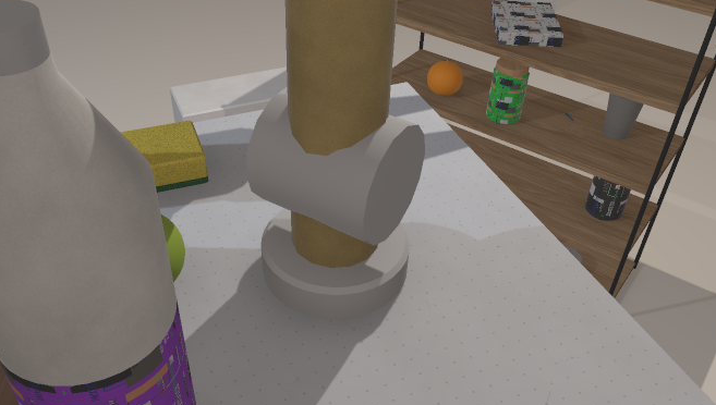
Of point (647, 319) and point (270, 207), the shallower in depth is point (270, 207).
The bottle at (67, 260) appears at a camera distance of 272 mm.
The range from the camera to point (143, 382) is 335 mm.
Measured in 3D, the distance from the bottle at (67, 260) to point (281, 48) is 2462 mm.
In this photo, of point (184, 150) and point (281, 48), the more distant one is point (281, 48).
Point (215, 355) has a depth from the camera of 524 mm.
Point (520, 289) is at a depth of 591 mm.
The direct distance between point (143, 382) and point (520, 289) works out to 349 mm.
